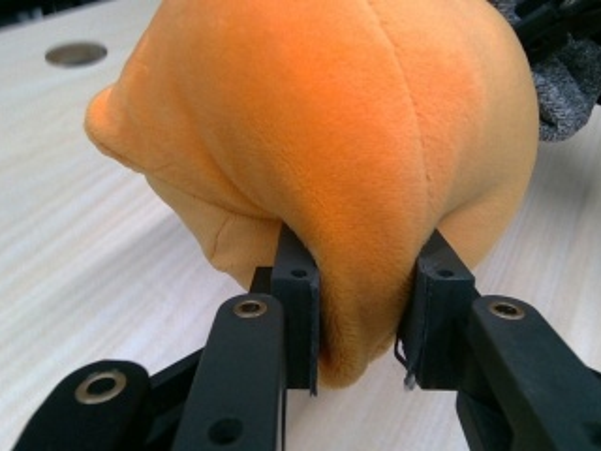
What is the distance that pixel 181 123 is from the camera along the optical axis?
8.5cm

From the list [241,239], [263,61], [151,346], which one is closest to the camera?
[263,61]

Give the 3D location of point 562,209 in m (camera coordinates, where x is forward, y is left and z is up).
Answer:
(0.264, -0.176, 0.011)

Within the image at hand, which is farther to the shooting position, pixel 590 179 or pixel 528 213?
pixel 590 179

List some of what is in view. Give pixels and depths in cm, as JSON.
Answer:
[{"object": "orange plush", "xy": [335, 141], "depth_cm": 7.1}]

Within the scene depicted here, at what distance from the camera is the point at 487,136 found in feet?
0.271

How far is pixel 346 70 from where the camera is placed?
0.227ft

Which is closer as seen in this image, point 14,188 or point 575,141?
point 14,188

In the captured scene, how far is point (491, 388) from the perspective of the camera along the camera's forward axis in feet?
0.217

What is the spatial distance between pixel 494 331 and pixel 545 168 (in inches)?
11.15

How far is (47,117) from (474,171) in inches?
12.07

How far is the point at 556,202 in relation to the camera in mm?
269

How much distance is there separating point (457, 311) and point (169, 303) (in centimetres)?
15.6

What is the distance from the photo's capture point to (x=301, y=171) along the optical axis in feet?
0.244

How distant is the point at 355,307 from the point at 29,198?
9.14 inches

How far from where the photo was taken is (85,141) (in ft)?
0.915

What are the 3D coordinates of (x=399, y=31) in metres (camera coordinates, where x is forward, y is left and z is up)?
(0.069, -0.017, 0.034)

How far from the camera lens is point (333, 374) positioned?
0.300ft
